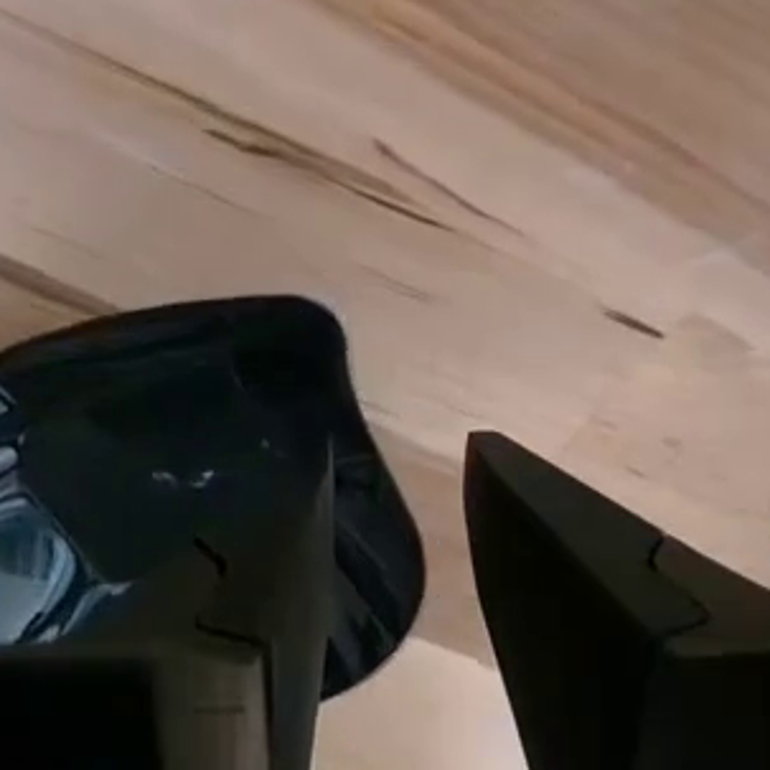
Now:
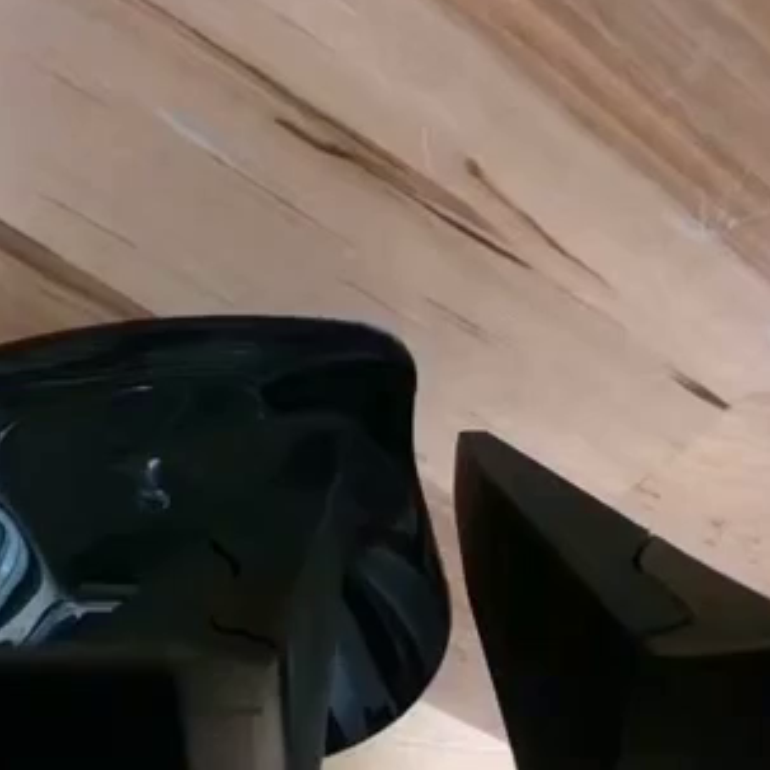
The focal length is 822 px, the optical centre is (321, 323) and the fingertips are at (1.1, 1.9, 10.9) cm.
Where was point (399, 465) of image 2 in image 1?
[347, 414]
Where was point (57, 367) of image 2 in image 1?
[48, 369]
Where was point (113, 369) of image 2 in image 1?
[98, 366]
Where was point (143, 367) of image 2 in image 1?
[125, 360]
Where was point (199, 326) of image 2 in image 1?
[162, 316]
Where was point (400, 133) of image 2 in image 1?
[314, 128]
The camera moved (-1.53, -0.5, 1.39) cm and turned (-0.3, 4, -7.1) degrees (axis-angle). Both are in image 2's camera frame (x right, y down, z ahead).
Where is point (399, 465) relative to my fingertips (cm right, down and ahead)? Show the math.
Same point in image 1: (347, 414)
Lens distortion: small
Without the rotation = (347, 414) rotated by (0.3, -4, 7.1) degrees = (279, 409)
Shift in x = 279 - 399 = -120 px
Pixels from centre = 279 - 321 = -42 px
Depth = (focal length · move right - pixels from centre · move ahead) / shift = (822 · (-1.53) - (-42) · 1.39) / (-120) = (-1257.66 - (-58.38)) / (-120) = -1199.28 / (-120) = 10.0 cm
Right of the camera = (x - centre x) · depth / focal length = (399 - 321) · 10.0 / 822 = 0.9 cm
Down from the camera = (y - centre y) · depth / focal length = (465 - 323) · 10.0 / 822 = 1.7 cm
Offset = (right, down, depth) - fingertips = (0.9, 1.7, 10.0) - (1.1, 1.9, 10.9) = (-0.2, -0.2, -0.9) cm
Would closing now pinch that exact spot? yes
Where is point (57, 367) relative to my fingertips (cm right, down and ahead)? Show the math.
Same point in image 1: (48, 369)
Lens distortion: small
Without the rotation = (48, 369) rotated by (0.3, -4, 7.1) degrees = (-21, 327)
Shift in x = -21 - 57 = -78 px
Pixels from centre = -21 - 321 = -342 px
Depth = (focal length · move right - pixels from centre · move ahead) / shift = (822 · (-1.53) - (-342) · 1.39) / (-78) = (-1257.66 - (-475.38)) / (-78) = -782.28 / (-78) = 10.0 cm
Right of the camera = (x - centre x) · depth / focal length = (57 - 321) · 10.0 / 822 = -3.2 cm
Down from the camera = (y - centre y) · depth / focal length = (367 - 323) · 10.0 / 822 = 0.5 cm
Offset = (right, down, depth) - fingertips = (-3.2, 0.5, 10.0) - (1.1, 1.9, 10.9) = (-4.3, -1.4, -0.9) cm
Would closing now pinch that exact spot? maybe
